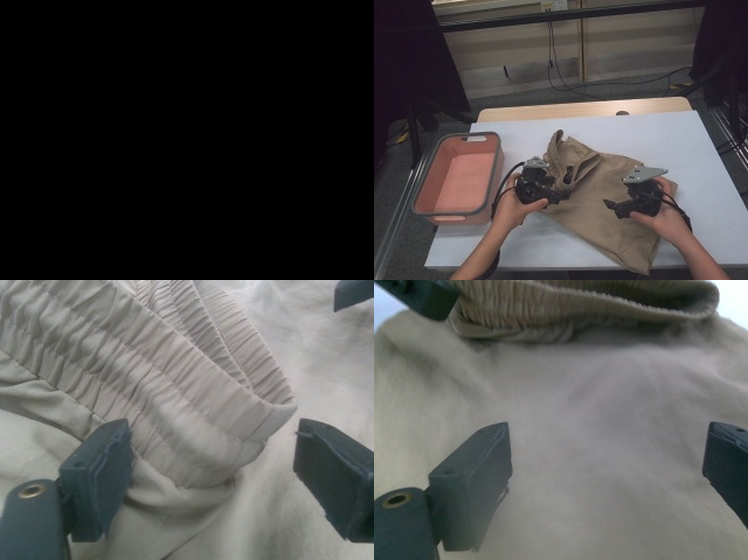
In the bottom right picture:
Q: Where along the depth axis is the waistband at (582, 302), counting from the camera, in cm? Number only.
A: 17.1
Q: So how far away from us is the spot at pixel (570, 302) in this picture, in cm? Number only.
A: 17.1
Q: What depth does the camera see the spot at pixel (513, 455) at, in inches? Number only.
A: 5.5
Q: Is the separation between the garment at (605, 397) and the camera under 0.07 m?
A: no
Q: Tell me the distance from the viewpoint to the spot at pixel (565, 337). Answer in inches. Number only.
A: 7.5
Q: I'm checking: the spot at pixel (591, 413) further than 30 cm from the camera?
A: no
